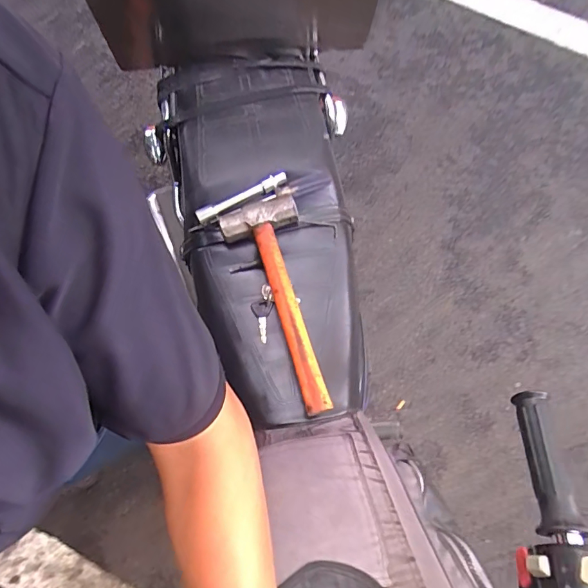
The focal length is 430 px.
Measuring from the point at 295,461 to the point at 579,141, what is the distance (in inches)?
63.10

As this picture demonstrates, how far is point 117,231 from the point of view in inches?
7.82

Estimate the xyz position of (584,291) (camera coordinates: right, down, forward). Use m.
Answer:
(0.951, -0.007, 1.401)

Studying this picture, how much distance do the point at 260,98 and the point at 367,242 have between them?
2.673 ft

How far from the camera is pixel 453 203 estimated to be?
1.464 metres

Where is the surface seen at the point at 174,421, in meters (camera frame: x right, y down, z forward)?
(-0.076, 0.081, 0.272)

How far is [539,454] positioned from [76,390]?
38.0 centimetres

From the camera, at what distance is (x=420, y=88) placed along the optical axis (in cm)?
156.4

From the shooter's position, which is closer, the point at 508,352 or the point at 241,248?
the point at 241,248

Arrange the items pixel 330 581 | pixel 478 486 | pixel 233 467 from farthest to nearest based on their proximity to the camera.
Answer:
pixel 478 486 > pixel 330 581 > pixel 233 467

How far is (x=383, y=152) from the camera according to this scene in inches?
57.87

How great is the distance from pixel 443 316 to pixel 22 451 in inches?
52.02

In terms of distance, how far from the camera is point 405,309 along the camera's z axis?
4.476ft

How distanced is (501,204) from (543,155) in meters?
0.260

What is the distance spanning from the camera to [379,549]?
43.9 cm

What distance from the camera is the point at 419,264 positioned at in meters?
1.426

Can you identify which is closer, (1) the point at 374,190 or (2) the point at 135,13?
(2) the point at 135,13

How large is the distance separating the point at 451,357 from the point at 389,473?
3.024 ft

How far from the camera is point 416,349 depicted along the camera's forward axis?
1.343 m

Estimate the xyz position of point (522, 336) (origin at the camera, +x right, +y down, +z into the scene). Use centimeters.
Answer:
(73.1, 13.5, 136.9)

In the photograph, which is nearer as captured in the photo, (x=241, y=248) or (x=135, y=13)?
(x=241, y=248)

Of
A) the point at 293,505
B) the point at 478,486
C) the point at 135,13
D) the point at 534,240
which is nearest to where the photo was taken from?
the point at 293,505

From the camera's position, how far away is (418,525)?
476 millimetres
